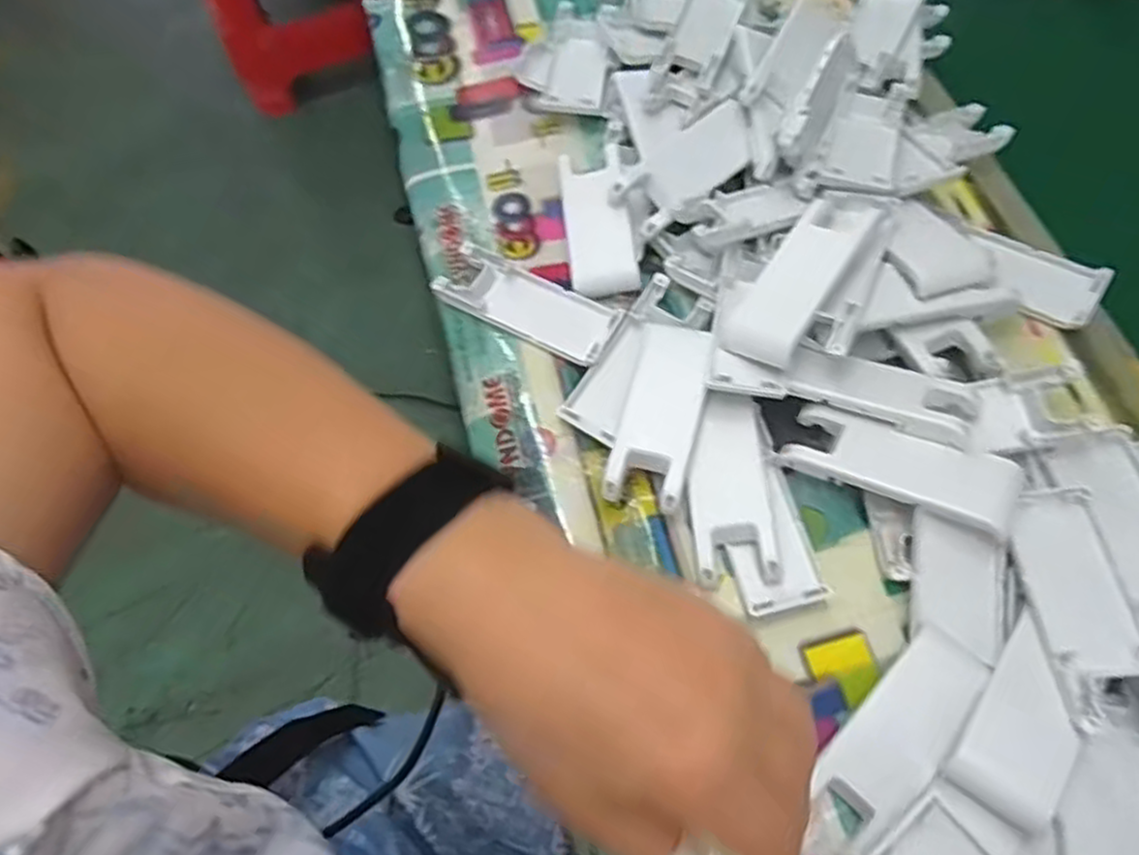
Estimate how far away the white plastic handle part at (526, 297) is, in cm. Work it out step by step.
Opposite edges: (437, 277), (601, 351)
Actual size ~ 10.3 cm
Apparent size = sqrt((601 - 437)**2 + (351 - 277)**2) = 180 px
Focal length ~ 760 px
Distance from the camera = focal length * actual size / apparent size = 760 * 10.3 / 180 = 43.5 cm
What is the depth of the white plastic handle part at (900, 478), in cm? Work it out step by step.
Opposite edges: (799, 418), (1020, 494)
Actual size ~ 11.1 cm
Apparent size = sqrt((1020 - 799)**2 + (494 - 418)**2) = 234 px
Distance from the camera = focal length * actual size / apparent size = 760 * 11.1 / 234 = 36.1 cm
